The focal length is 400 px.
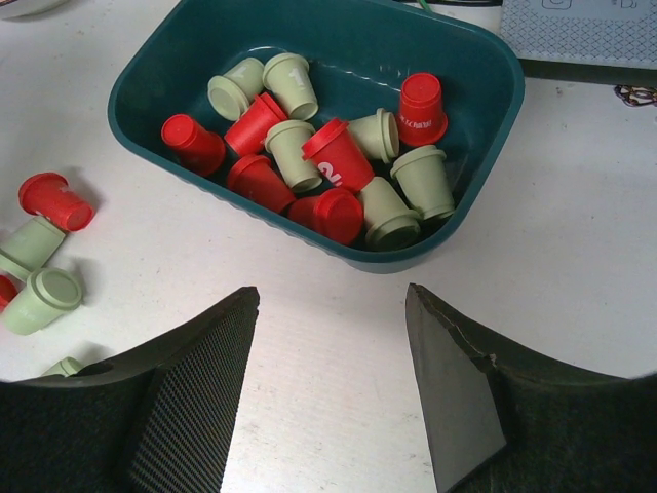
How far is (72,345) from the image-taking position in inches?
11.08

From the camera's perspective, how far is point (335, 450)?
23.4 centimetres

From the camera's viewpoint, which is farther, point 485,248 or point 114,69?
point 114,69

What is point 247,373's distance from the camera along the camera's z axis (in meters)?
0.256

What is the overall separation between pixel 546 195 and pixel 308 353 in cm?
18.7

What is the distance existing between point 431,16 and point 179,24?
0.584ft

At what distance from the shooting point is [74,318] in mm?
289

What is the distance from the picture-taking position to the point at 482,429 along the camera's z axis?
0.241 feet

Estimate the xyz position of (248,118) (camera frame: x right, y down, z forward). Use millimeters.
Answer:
(-58, -92, 284)

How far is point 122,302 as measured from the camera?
0.940ft

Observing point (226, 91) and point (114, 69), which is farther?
point (114, 69)

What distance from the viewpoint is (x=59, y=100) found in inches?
14.42

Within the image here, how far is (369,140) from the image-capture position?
26.3 cm

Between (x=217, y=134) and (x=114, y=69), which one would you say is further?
(x=114, y=69)

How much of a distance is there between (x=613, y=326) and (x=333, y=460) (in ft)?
0.594

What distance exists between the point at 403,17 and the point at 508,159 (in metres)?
0.117

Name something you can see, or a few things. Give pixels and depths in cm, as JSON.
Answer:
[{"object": "storage basket", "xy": [482, 62], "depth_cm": 24.6}]

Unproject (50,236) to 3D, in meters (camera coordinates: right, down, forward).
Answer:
(-0.208, -0.009, 0.295)
